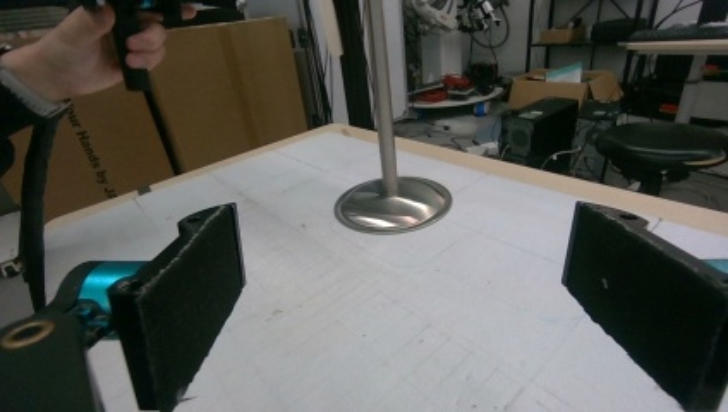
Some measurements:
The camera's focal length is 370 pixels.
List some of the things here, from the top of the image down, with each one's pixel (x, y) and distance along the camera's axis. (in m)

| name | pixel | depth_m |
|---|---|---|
| large cardboard box | [529, 88] | 2.594 |
| large cardboard box | [220, 91] | 1.887 |
| wristwatch | [38, 105] | 0.351 |
| large cardboard box | [107, 145] | 1.721 |
| black stool | [646, 153] | 1.000 |
| metal stand | [390, 203] | 0.458 |

